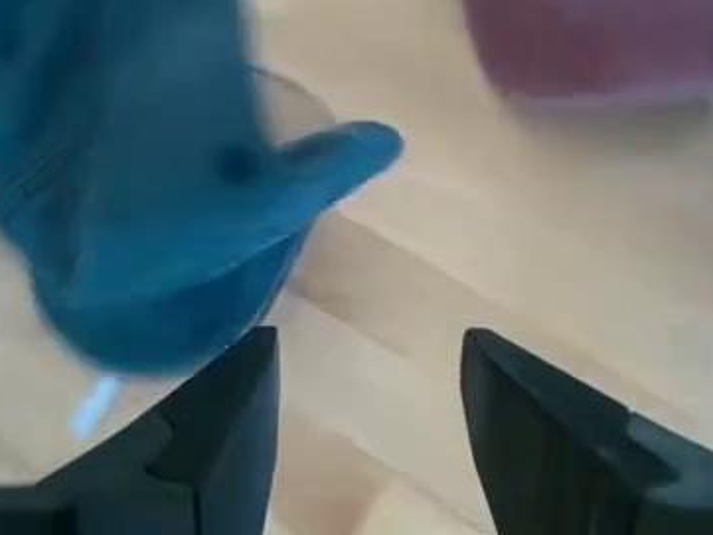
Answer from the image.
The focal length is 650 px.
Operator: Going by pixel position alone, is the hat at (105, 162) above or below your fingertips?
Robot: above
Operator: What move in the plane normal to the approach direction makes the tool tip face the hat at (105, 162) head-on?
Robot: left by 0.06 m / up by 0.02 m
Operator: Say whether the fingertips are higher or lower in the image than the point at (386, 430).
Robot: higher
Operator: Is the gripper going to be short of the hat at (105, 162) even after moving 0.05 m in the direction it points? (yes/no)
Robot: yes
